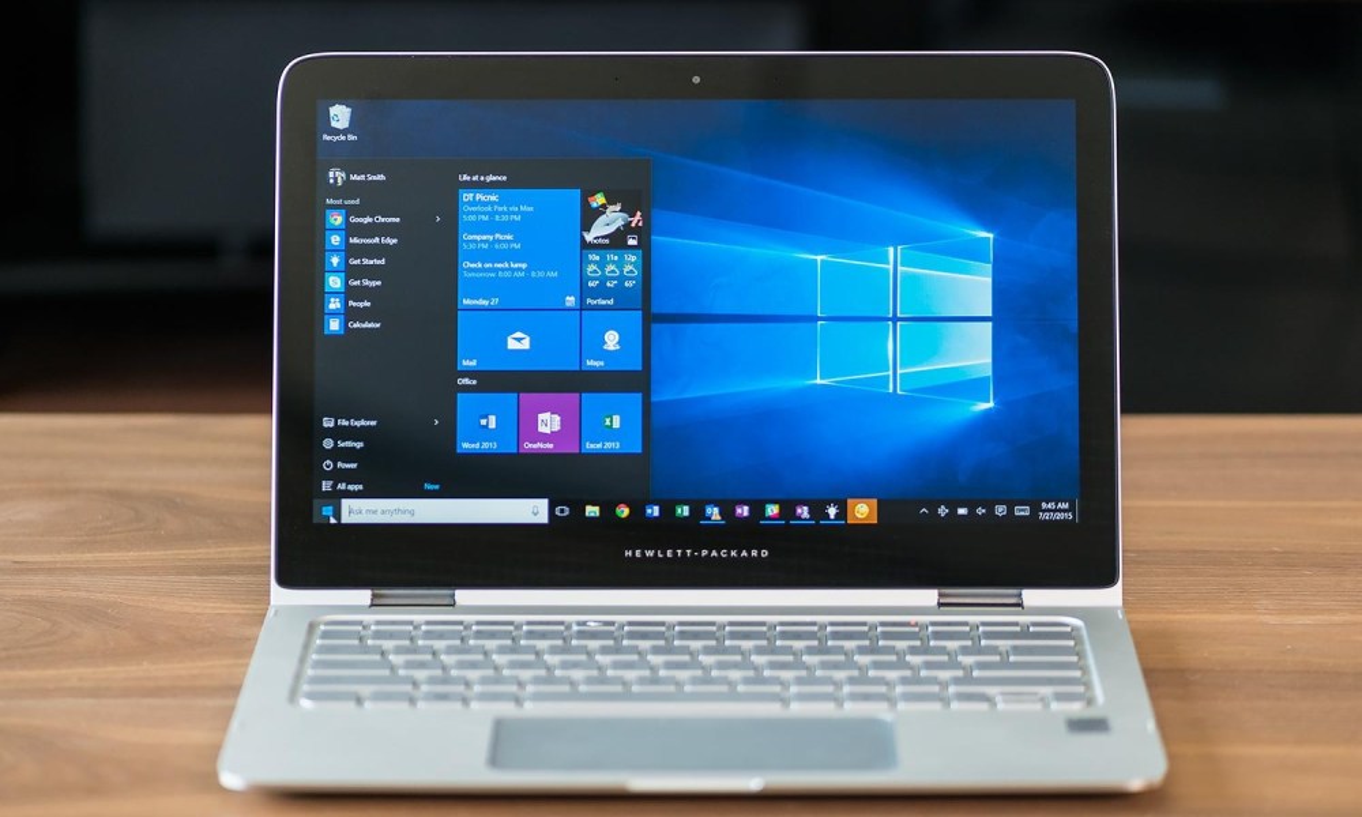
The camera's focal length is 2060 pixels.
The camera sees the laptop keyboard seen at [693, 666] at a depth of 74.2 cm.
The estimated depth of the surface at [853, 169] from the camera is 80.4 cm.
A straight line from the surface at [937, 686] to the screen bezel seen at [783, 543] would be 9.7 cm long.
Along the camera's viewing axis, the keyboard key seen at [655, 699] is 72.2 cm out.
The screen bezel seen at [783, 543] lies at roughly 79.3 cm from the camera.
